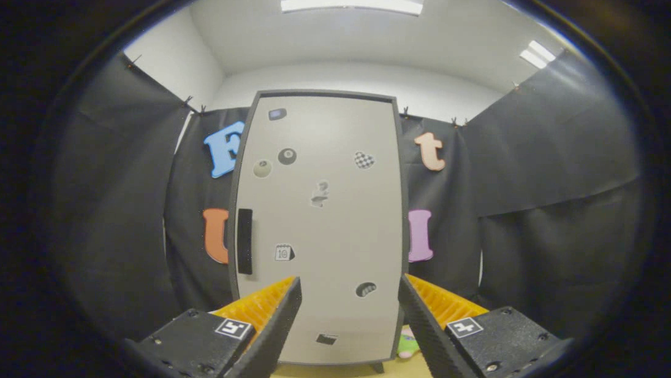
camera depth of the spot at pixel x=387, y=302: 0.377 meters
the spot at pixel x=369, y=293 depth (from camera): 0.383 meters
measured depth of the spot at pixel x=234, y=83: 1.456 meters
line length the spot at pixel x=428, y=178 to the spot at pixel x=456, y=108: 0.960 meters
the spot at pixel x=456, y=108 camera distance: 1.386 meters
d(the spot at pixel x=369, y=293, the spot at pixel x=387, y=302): 0.057 meters
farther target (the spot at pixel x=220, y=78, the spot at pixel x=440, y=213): The spot at pixel x=220, y=78
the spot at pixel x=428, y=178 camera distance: 1.118 meters
